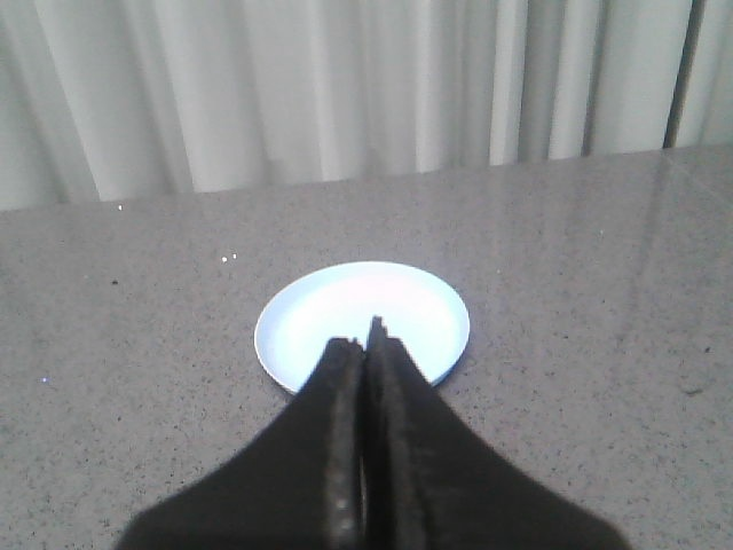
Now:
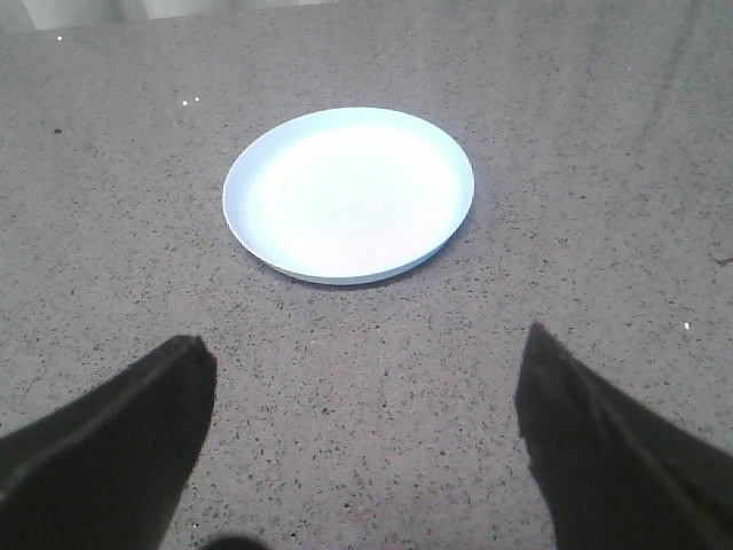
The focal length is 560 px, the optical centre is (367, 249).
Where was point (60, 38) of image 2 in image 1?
[120, 207]
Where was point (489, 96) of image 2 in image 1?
[482, 253]
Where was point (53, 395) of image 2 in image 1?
[97, 510]
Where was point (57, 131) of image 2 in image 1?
[114, 282]
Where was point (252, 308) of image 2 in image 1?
hidden
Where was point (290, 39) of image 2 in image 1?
[314, 208]
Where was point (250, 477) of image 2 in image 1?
out of view
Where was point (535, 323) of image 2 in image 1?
[528, 447]
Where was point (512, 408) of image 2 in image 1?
hidden
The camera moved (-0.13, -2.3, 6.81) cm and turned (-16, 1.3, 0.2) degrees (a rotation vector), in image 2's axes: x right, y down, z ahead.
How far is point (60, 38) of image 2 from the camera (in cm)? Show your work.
Same point in image 1: (120, 207)
Lens distortion: small
With the camera's turn undone = (120, 207) rotated by (16, -1.3, -0.2) degrees = (88, 42)
Shift in x = 88 − 60 = 28 px
Pixels from centre = 88 − 367 = -279 px
Depth = (focal length × move right − pixels from centre × move ahead) / shift = (560 × (-0.13) − (-279) × 6.81) / 28 = (-72.8 − (-1899.99)) / 28 = 1827.19 / 28 = 65.3 cm
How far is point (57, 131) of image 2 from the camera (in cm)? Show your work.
Same point in image 1: (114, 282)
Lens distortion: small
With the camera's turn undone = (114, 282) rotated by (16, -1.3, -0.2) degrees = (92, 124)
Shift in x = 92 − 57 = 35 px
Pixels from centre = 92 − 367 = -275 px
Depth = (focal length × move right − pixels from centre × move ahead) / shift = (560 × (-0.13) − (-275) × 6.81) / 35 = (-72.8 − (-1872.75)) / 35 = 1799.95 / 35 = 51.4 cm
